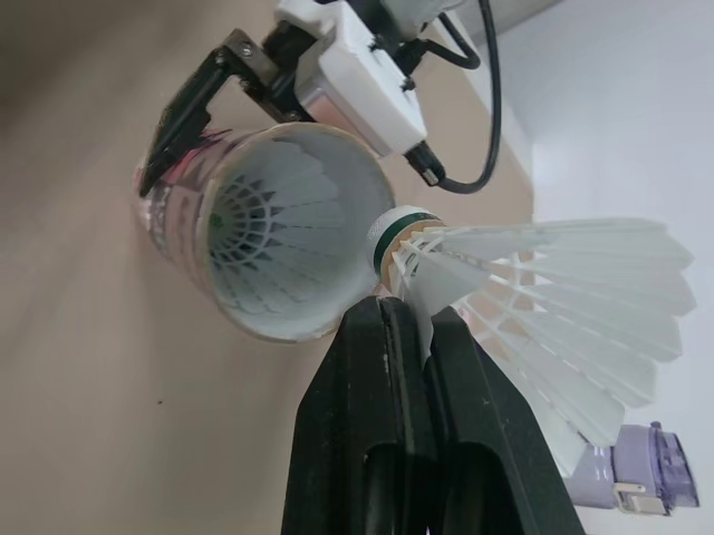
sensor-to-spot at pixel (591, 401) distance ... 10.2 centimetres.
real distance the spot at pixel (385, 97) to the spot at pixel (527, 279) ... 8.3 centimetres.
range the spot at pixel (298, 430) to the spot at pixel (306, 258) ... 13.7 centimetres.
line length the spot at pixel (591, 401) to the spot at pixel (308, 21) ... 17.3 centimetres.
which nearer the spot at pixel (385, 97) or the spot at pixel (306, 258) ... The spot at pixel (385, 97).
